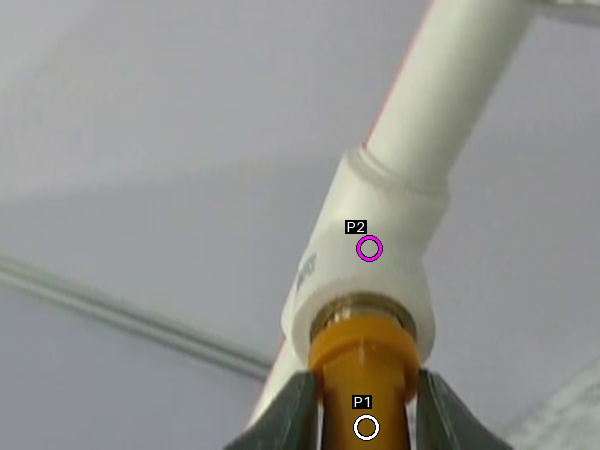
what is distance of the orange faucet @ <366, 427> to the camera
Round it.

about 12 centimeters

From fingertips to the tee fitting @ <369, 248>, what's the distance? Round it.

about 4 centimeters

